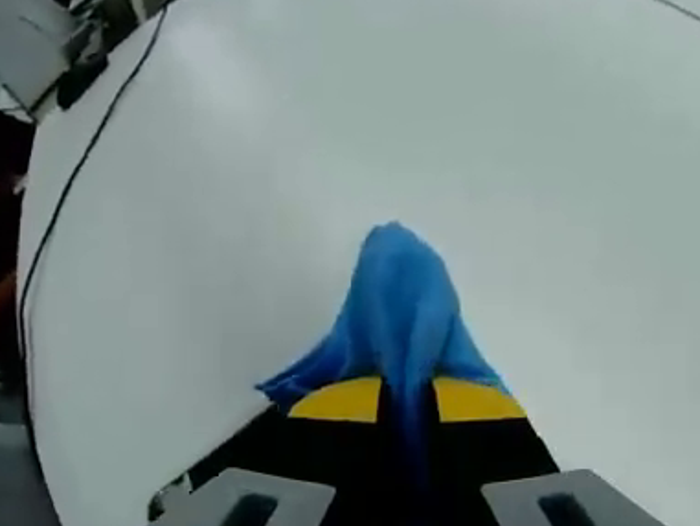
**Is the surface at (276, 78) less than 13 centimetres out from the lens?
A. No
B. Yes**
A. No

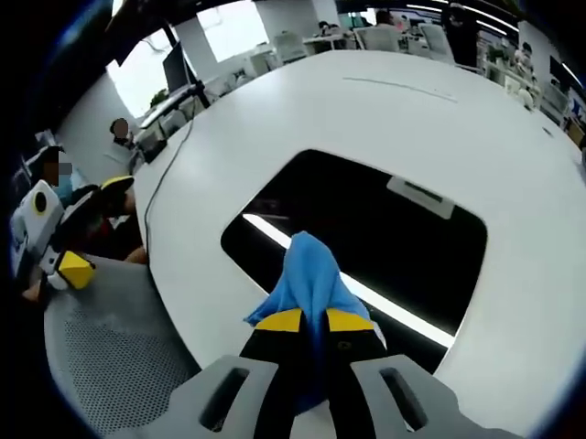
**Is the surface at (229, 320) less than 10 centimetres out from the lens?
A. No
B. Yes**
A. No

